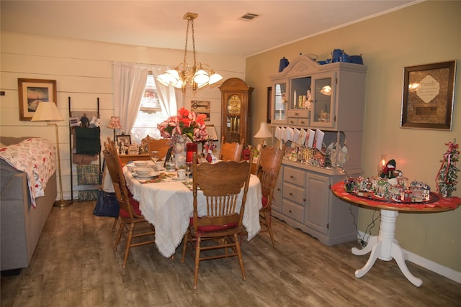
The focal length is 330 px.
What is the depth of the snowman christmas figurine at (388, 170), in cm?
299.4
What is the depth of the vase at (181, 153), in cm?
340.6
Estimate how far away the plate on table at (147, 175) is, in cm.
308.0
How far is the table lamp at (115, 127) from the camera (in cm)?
512.9
